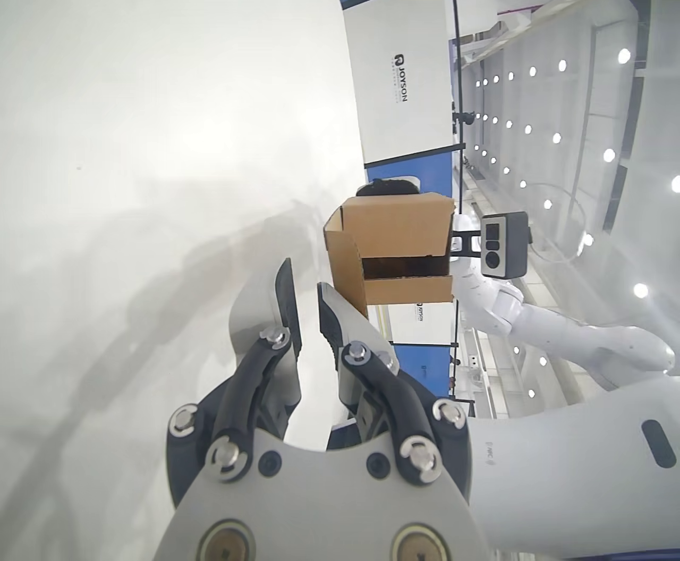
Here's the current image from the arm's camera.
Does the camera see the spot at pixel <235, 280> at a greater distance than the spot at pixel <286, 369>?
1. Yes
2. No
1. Yes
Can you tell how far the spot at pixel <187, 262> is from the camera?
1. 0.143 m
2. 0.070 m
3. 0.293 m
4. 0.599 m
1. 0.143 m
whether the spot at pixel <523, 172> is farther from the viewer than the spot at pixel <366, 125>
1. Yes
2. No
1. Yes
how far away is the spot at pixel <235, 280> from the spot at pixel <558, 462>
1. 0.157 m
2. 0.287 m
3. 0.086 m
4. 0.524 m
4. 0.524 m
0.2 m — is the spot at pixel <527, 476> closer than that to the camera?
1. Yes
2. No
2. No
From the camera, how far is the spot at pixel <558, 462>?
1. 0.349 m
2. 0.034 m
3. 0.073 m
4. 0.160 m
1. 0.349 m
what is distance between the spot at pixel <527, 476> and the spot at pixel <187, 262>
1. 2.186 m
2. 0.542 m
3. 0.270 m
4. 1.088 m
2. 0.542 m
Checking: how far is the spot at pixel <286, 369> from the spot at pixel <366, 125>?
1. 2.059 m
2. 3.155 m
2. 3.155 m
